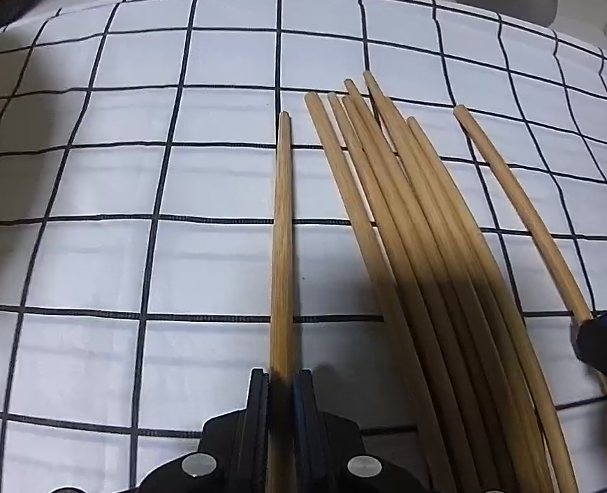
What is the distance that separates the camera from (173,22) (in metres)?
0.203

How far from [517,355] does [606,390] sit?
2.14 inches

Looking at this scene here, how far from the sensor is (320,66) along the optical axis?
0.208 metres

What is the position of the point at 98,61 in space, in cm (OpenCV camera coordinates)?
(-10.5, -9.9, 19.1)

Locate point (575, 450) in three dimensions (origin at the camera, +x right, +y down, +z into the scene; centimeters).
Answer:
(10.7, 7.7, 12.8)

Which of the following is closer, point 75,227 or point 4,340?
point 4,340

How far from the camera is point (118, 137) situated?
0.173 metres

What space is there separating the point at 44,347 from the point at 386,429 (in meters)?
0.118

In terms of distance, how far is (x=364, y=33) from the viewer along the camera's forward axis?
217mm

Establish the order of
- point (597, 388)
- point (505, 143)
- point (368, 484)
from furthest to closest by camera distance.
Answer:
point (505, 143) > point (597, 388) > point (368, 484)

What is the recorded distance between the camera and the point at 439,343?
0.462 feet

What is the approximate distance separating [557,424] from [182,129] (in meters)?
0.194

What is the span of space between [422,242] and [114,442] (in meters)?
0.130

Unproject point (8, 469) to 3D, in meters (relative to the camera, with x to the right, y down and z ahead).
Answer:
(-0.095, 0.071, 0.100)

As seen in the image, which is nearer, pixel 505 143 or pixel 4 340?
pixel 4 340

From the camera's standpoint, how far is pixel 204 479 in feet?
0.226

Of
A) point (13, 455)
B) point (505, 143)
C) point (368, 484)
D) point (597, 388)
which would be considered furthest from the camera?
point (505, 143)

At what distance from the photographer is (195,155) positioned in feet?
0.568

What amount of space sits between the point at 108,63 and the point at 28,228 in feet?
0.327

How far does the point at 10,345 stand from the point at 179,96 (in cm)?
13.4

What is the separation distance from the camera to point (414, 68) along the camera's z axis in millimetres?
217

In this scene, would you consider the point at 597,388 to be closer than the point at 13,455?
No

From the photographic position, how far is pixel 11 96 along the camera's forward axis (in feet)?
0.584
